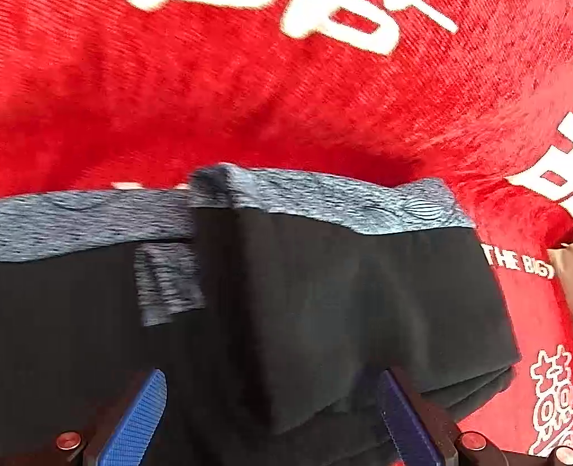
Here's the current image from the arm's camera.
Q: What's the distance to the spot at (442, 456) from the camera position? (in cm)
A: 6.1 centimeters
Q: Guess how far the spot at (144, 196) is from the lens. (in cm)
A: 19.2 centimeters
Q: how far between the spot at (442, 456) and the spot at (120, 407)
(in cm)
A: 8.5 centimeters
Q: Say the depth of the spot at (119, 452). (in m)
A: 0.067 meters
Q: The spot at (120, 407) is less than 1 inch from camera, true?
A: no
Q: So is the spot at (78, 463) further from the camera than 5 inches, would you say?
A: no
